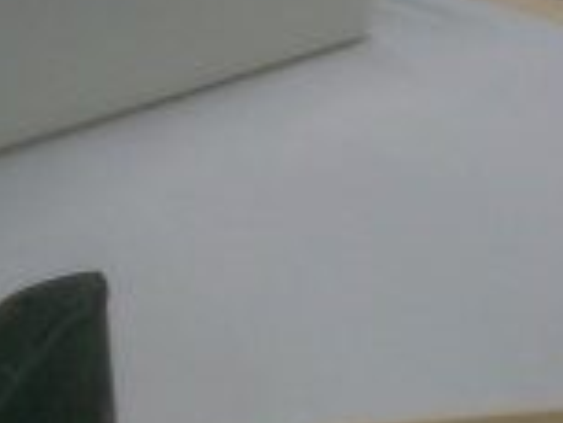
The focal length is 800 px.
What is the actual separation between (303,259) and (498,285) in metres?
0.074

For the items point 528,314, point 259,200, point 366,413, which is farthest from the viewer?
point 259,200

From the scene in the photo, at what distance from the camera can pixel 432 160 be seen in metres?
0.371

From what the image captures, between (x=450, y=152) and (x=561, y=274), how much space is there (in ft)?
0.328

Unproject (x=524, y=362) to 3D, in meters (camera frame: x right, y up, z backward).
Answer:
(0.079, -0.049, -0.253)

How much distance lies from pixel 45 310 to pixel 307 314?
20.3 cm

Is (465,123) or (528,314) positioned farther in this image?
(465,123)

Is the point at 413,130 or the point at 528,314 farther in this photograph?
the point at 413,130

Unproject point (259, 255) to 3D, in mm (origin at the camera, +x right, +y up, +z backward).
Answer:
(-8, -18, -314)

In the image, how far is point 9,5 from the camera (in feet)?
1.202

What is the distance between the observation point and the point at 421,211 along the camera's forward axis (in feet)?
1.094

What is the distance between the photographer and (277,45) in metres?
0.460

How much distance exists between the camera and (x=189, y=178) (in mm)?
367

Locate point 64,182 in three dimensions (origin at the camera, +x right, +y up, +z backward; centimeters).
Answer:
(-9.7, 1.3, -37.0)

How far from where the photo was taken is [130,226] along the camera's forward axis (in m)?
0.336

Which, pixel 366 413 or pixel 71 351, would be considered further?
pixel 366 413

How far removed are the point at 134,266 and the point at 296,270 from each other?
0.206ft

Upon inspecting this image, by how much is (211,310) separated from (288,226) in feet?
0.195

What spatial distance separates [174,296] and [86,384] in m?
0.210

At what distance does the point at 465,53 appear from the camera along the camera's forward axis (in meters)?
0.477

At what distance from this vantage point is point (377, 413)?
0.783 feet

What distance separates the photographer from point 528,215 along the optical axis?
1.074ft

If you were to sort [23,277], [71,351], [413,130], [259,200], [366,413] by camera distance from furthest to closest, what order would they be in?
[413,130]
[259,200]
[23,277]
[366,413]
[71,351]
